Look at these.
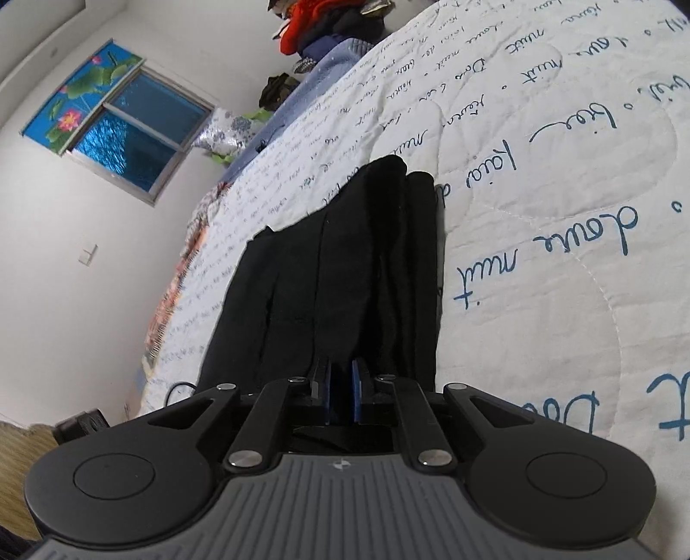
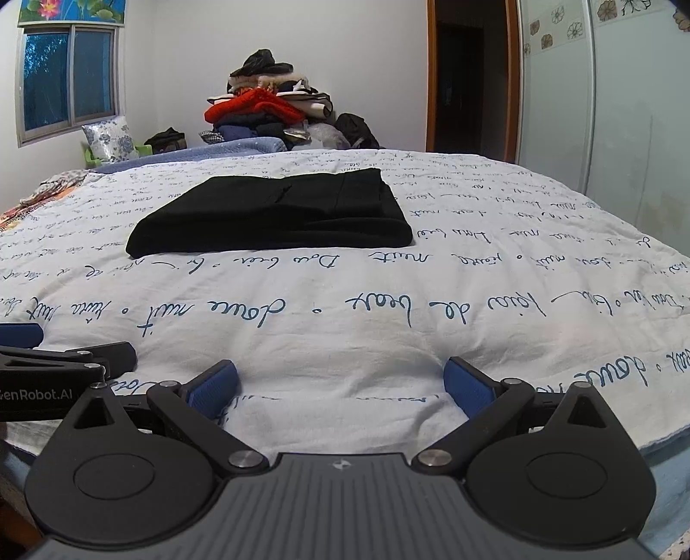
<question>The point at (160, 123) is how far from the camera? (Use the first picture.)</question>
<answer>Approx. 225.3 centimetres</answer>
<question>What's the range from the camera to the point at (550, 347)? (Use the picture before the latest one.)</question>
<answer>Approx. 9.6 centimetres</answer>
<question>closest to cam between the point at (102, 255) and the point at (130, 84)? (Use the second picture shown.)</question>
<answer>The point at (102, 255)</answer>
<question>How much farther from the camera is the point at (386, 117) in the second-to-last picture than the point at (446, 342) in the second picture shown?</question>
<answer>15.4 centimetres</answer>
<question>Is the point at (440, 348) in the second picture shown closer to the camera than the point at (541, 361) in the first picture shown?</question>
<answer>No</answer>
